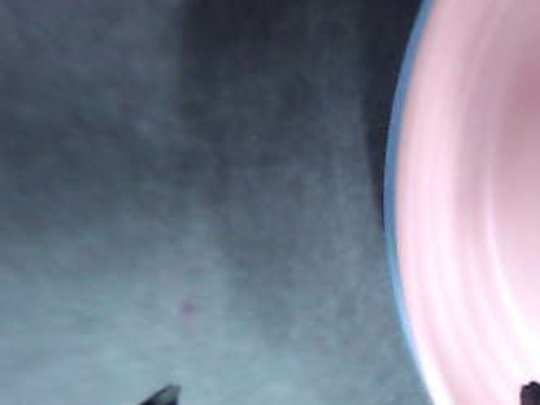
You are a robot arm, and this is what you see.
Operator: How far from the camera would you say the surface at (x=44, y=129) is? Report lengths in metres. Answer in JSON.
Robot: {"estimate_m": 0.163}
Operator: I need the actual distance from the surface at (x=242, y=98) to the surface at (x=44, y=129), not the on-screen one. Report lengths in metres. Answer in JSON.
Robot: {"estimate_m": 0.042}
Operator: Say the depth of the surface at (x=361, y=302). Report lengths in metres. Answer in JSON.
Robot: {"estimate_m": 0.175}
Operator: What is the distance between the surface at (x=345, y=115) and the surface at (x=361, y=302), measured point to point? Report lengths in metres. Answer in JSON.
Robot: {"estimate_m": 0.045}
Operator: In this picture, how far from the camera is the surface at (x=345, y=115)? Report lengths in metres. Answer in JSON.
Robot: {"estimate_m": 0.169}
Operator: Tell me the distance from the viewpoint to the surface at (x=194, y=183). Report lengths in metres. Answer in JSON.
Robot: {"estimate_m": 0.168}
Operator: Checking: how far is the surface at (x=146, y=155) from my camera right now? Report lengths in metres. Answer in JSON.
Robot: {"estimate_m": 0.166}
